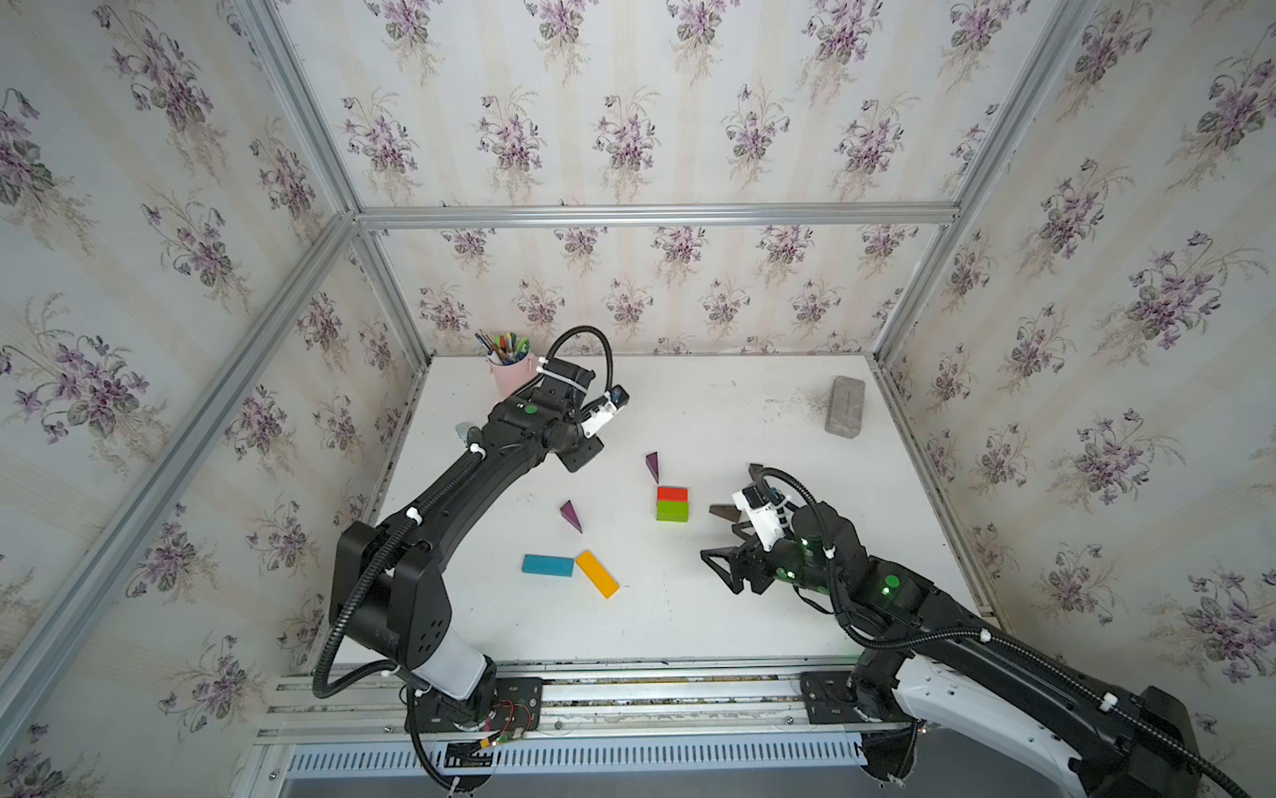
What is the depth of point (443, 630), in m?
0.484
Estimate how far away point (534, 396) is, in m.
0.654
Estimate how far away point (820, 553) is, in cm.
58.3
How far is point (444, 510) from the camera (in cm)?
47.2
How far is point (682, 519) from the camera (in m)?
0.933
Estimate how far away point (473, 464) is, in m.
0.517
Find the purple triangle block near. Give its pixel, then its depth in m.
(567, 510), 0.931 m
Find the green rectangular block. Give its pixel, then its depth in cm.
(666, 510), 93.9 cm
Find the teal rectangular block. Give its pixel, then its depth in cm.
(563, 566), 88.5 cm
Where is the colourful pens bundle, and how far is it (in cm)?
(510, 348), 109.1 cm
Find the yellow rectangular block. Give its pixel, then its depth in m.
(598, 575), 0.880 m
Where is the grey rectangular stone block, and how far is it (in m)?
(844, 410), 1.085 m
